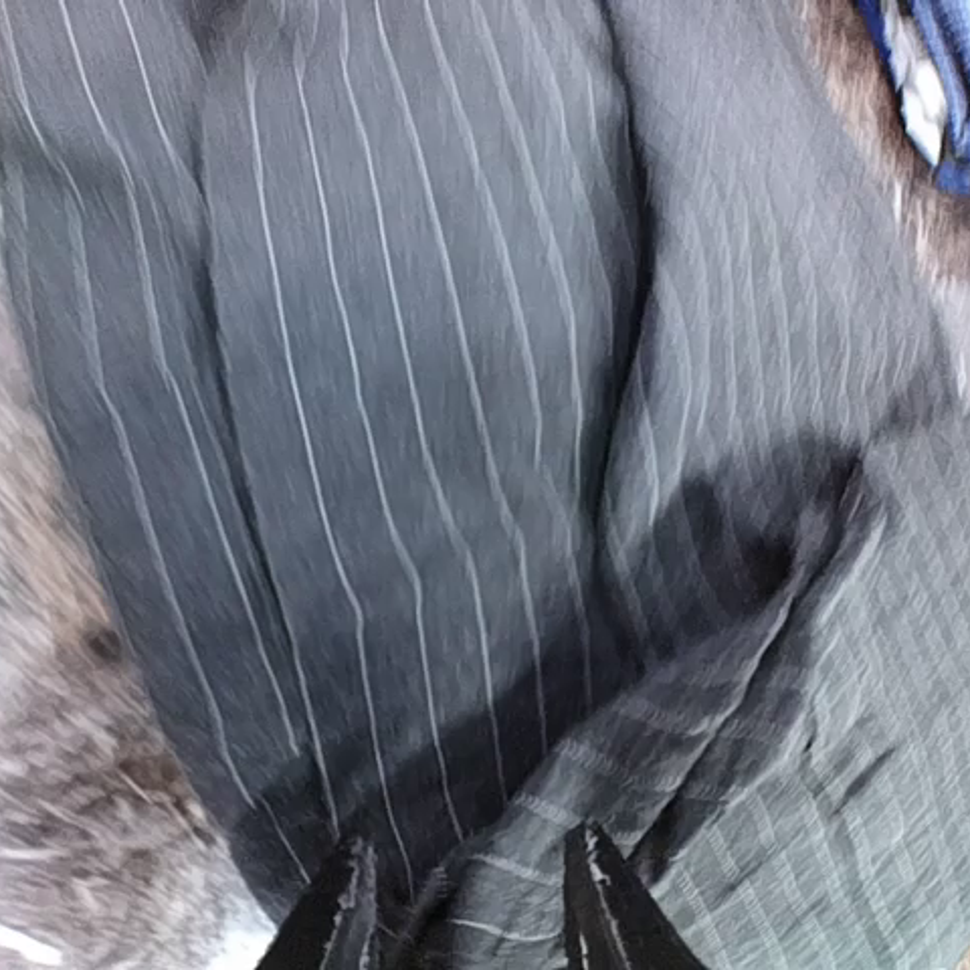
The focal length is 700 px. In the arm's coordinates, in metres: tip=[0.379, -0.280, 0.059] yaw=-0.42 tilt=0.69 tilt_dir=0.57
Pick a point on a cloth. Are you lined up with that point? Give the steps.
Cloth: pixel (536, 483)
Where the gripper would land if lowered straight down: (389, 786)
Gap right in the image ≈ 0.033 m
Gap up in the image ≈ 0.062 m
Image right, in the arm's axes = (cos(yaw), sin(yaw)) = (cos(-0.42), sin(-0.42)) = (0.913, -0.408)
Image up, in the arm's axes = (-sin(yaw), cos(yaw)) = (0.408, 0.913)
Move = gap right × image right + gap up × image up = 0.033 × (0.913, -0.408) + 0.062 × (0.408, 0.913) = (0.055, 0.043) m
Goal = tip + move = (0.379, -0.280) + (0.055, 0.043) = (0.434, -0.237) m
Length of the move = √(0.055² + 0.043²) = 0.070 m
Lined up (within 0.02 m)? 0.070 ≥ 0.02, so no
